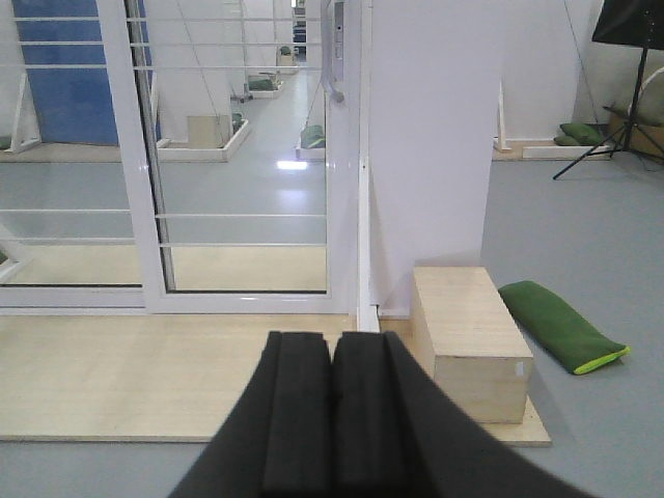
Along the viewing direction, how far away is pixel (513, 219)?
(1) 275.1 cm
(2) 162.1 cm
(1) 275.1 cm
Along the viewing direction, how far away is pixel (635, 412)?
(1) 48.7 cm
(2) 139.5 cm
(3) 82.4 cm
(2) 139.5 cm
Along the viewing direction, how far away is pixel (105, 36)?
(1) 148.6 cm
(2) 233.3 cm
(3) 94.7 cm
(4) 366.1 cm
(1) 148.6 cm
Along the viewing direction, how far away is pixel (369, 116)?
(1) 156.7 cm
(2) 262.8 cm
(1) 156.7 cm
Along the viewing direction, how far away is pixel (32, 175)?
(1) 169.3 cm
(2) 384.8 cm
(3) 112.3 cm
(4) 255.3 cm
(1) 169.3 cm
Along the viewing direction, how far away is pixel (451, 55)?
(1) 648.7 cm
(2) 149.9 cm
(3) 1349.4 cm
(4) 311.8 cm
(2) 149.9 cm
